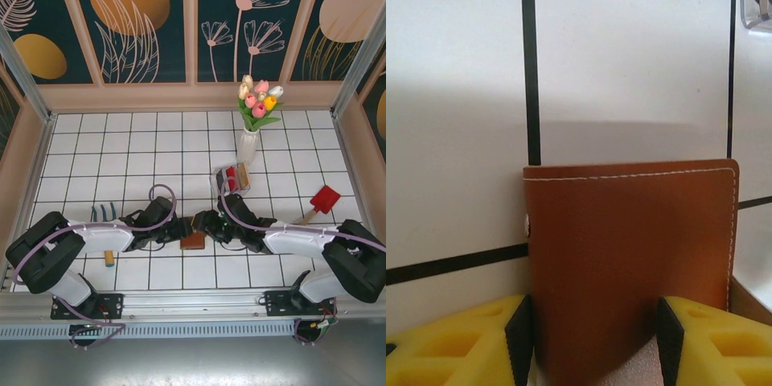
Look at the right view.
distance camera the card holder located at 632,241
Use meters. Looks like 0.089 m.
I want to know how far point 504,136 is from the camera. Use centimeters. It's 8.8 cm away.
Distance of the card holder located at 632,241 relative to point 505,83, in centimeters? Roughly 5.5 cm in a straight line.
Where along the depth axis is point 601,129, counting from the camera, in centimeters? It's about 10.5 cm away.
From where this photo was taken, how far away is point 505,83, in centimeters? I'd say 8.6 cm.
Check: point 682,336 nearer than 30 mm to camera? No
